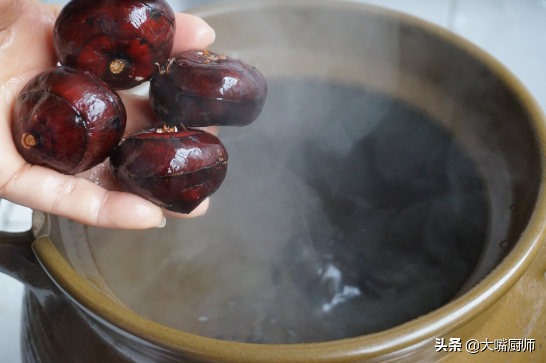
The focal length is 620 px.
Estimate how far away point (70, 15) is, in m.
0.218
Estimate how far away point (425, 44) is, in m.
0.271
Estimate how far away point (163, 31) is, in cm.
22.7
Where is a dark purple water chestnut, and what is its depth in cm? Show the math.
Location: (170, 166)
Opposite edges: (109, 161), (227, 169)
Size in pixels = √((227 − 109)² + (169 − 161)²) = 118 px
Physical size ≈ 4.1 cm
Distance = focal length × physical size ÷ size in pixels = 620 × 4.1 ÷ 118 = 21.5 cm
